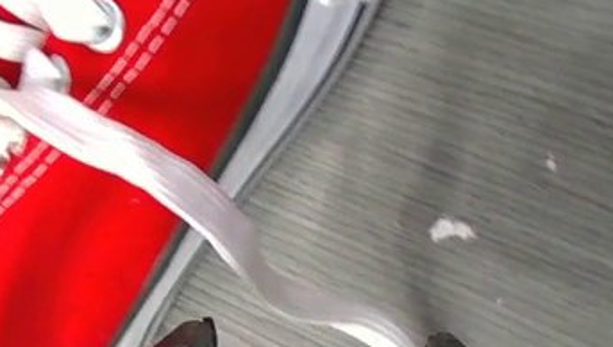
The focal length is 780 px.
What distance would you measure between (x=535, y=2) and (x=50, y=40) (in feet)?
0.307

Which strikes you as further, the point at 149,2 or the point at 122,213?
the point at 122,213

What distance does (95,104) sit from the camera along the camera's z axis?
0.152 m

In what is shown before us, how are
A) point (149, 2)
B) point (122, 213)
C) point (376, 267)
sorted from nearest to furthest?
point (149, 2) < point (122, 213) < point (376, 267)

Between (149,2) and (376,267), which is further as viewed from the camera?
(376,267)

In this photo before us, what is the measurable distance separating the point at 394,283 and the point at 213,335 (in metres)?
0.054

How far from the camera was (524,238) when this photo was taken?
166 millimetres

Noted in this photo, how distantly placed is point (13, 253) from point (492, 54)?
0.358 ft

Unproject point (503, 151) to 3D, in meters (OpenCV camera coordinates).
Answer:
(0.042, -0.004, 0.163)

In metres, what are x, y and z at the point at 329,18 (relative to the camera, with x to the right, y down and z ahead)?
(0.005, -0.028, 0.148)

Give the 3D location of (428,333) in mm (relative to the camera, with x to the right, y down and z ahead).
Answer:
(29, 39, 183)

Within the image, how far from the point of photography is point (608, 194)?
0.155m

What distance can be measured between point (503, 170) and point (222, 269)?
8.2cm

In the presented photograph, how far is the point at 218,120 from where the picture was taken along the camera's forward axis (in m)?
0.154

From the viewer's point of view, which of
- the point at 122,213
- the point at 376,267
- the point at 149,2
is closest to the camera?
the point at 149,2

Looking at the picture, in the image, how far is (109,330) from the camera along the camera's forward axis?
179 millimetres

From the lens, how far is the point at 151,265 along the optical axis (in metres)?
0.172

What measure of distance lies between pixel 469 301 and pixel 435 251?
0.014m

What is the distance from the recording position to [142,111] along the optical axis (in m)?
0.152

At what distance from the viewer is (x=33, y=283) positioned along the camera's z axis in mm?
170

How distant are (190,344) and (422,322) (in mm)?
73

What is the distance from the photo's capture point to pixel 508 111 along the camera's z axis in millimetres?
161
